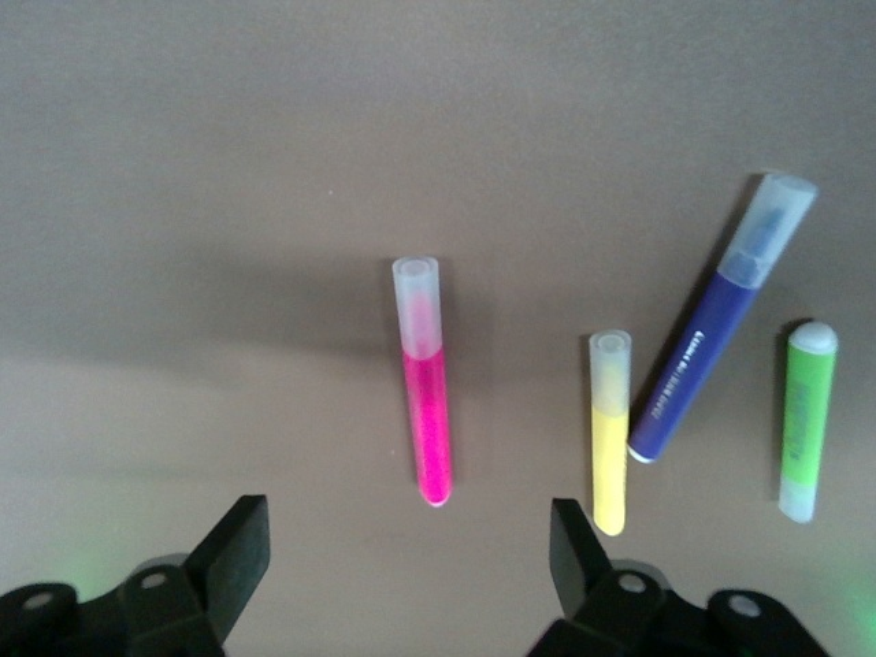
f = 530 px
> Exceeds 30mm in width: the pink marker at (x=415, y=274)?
Nope
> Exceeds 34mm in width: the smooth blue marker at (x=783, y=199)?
Nope
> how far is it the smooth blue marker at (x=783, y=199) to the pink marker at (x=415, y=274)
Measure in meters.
It's about 0.120m.
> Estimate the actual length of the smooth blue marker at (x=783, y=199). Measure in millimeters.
I'd put the smooth blue marker at (x=783, y=199) at 126mm.
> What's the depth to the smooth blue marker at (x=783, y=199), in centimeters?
Approximately 16.5cm.
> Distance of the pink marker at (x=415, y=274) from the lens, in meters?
I'd say 0.181m.
